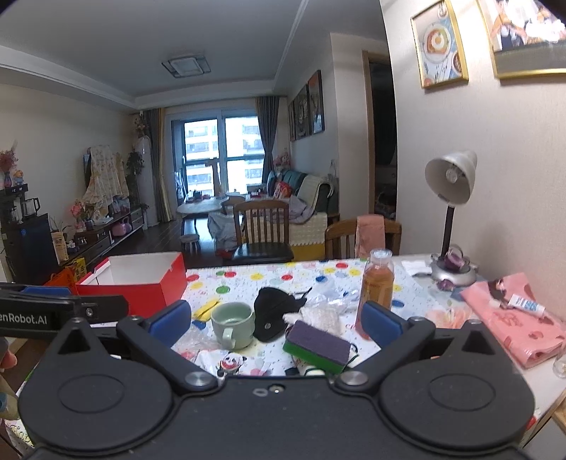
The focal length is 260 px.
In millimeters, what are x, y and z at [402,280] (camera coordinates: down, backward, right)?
(115, -731, 380)

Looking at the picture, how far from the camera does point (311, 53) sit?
2.39m

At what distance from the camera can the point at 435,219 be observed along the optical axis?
101.2 centimetres

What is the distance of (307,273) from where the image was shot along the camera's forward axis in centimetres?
83.5

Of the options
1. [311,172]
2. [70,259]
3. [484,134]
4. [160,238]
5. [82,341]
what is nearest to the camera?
[82,341]

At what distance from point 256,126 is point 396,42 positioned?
13.919 ft

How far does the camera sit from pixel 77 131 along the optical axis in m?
2.58

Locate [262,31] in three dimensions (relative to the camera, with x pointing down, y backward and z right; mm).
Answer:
(-2275, -2184, -156)

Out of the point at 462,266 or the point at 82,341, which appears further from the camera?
the point at 462,266

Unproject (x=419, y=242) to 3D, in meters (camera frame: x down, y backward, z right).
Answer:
(0.000, -1.156, 0.693)

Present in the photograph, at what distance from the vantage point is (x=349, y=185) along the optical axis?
2.29 meters

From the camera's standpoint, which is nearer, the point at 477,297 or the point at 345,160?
the point at 477,297

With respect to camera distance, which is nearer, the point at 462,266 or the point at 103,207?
the point at 462,266

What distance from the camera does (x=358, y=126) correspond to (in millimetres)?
2132

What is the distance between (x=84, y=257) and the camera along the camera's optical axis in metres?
2.40

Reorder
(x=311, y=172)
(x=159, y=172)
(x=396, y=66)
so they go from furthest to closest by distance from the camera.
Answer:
(x=159, y=172) → (x=311, y=172) → (x=396, y=66)

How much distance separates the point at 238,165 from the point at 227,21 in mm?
3330

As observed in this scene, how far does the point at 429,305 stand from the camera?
1.933 feet

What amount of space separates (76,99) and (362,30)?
3561 mm

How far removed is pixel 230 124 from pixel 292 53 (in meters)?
2.67

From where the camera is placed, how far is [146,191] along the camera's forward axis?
4479 millimetres

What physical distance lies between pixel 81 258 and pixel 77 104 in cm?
219.0

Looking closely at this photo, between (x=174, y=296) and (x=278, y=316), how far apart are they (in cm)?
29.3
